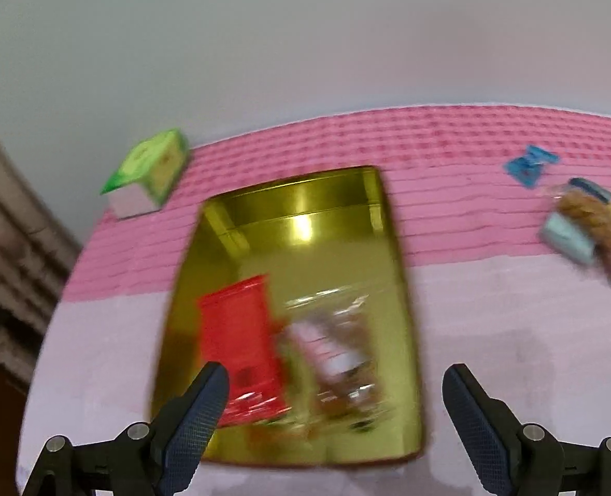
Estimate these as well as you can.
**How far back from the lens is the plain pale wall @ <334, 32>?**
approximately 14.7 in

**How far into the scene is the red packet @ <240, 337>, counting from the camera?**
approximately 8.1 in

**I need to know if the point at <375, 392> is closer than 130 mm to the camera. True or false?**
false

